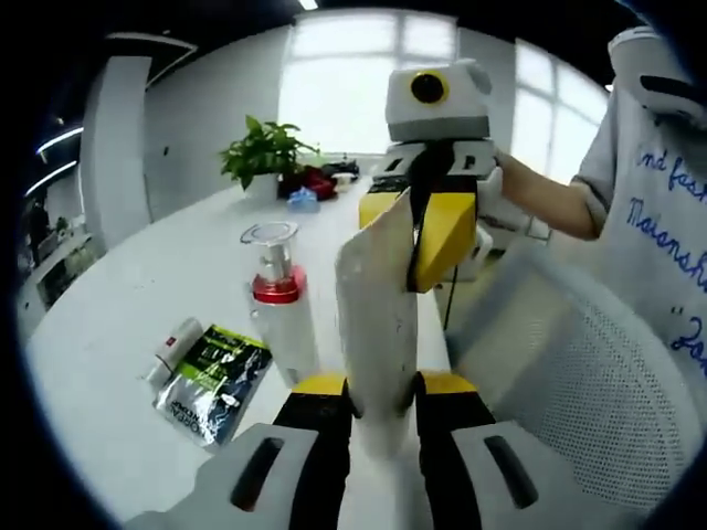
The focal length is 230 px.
When you look at this photo, can you tell me which of the two, the point at (272,339) or the flattened white tube at (376,320), is positioned farther away from the camera that took it?
the point at (272,339)
When you look at this photo, can you tell me which of the two, the point at (208,331) or the green-and-black sachet at (218,382), is positioned farther away from the camera that took it?
the point at (208,331)
When you look at this photo, can you tell me which of the two, the pump bottle at (282,315) or the point at (227,195), is positioned farther away from the camera that took it?
the point at (227,195)
When you look at this photo, can you tell me which of the two, the point at (499,140) or the point at (259,180), is positioned farther away from the camera that took it?
the point at (499,140)
